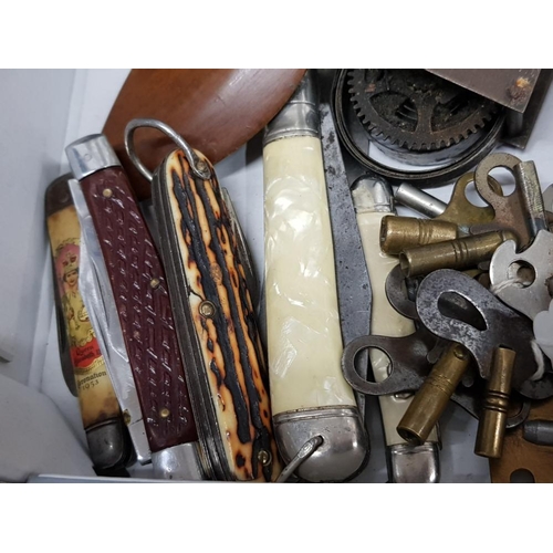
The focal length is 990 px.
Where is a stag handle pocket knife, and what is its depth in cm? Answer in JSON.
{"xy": [211, 312], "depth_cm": 26.1}
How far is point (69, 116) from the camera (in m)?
0.33
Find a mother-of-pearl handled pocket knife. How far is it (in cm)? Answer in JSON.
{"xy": [306, 301], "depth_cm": 27.0}
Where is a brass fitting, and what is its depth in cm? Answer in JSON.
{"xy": [452, 253], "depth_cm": 25.6}
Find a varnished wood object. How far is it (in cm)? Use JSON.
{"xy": [196, 111], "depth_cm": 30.1}
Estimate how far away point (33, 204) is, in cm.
30.5
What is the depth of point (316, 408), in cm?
25.7
